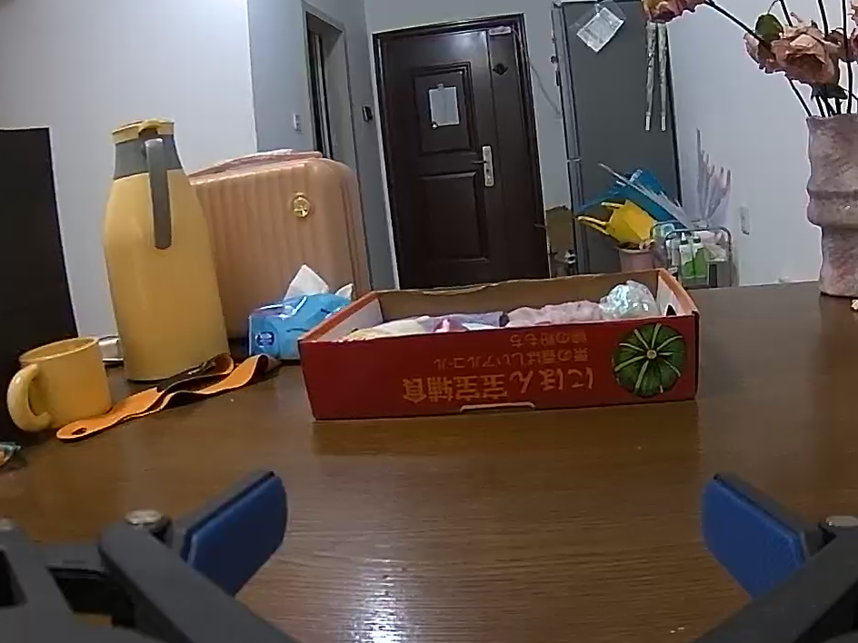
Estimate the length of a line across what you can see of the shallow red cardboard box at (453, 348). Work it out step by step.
Actual size ≈ 32.6 cm
Endpoints: (300, 359), (698, 333)
Apparent size = √((698 - 300)² + (359 - 333)²) = 399 px
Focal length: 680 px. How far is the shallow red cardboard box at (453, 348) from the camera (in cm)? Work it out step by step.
Distance = focal length × actual size / apparent size = 680 × 32.6 / 399 = 55.6 cm
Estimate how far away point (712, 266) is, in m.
2.325
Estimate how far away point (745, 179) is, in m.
2.070
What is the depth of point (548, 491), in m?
0.405
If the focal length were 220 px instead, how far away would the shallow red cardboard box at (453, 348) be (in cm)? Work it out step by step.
Distance = focal length × actual size / apparent size = 220 × 32.6 / 399 = 18.0 cm
